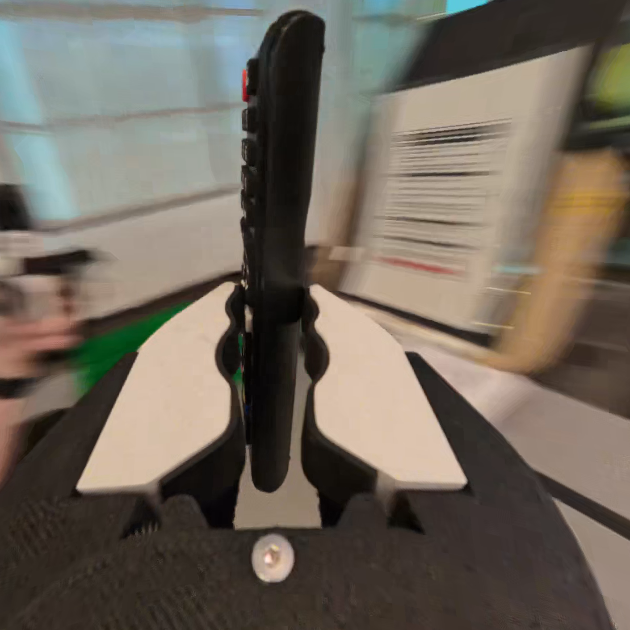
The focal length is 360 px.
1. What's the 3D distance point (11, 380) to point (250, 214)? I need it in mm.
About 411 mm.
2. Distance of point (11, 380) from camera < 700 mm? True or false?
True
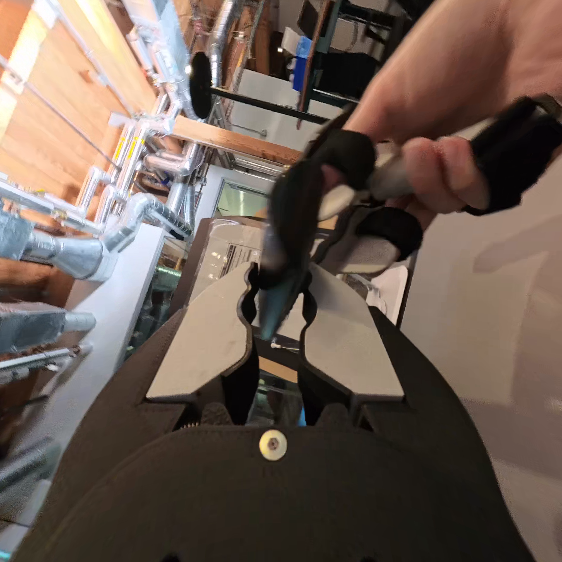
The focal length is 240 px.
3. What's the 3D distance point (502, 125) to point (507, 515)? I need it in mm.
About 135 mm.
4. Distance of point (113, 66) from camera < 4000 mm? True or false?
True
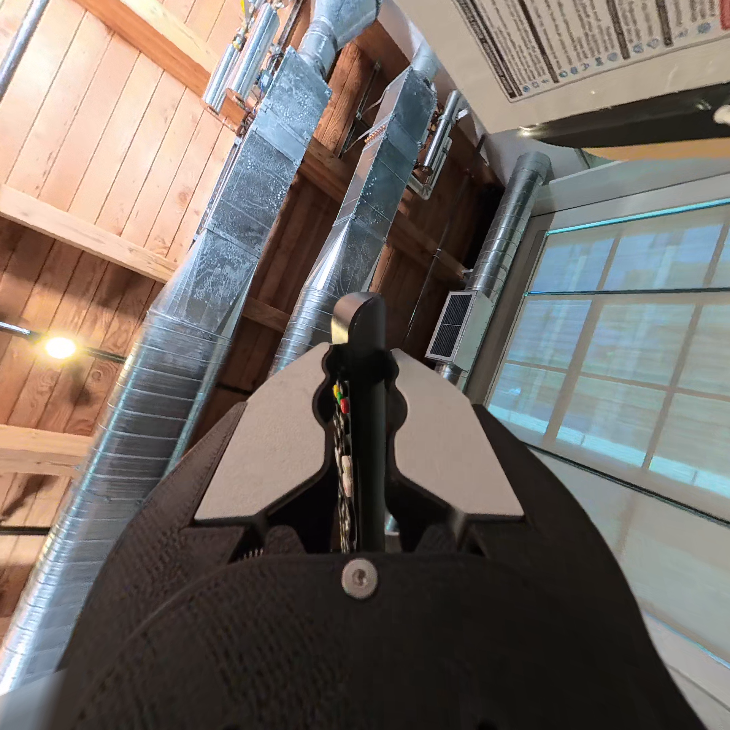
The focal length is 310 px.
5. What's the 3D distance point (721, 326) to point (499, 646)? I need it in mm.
About 3244 mm.
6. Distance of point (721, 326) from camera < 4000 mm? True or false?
True
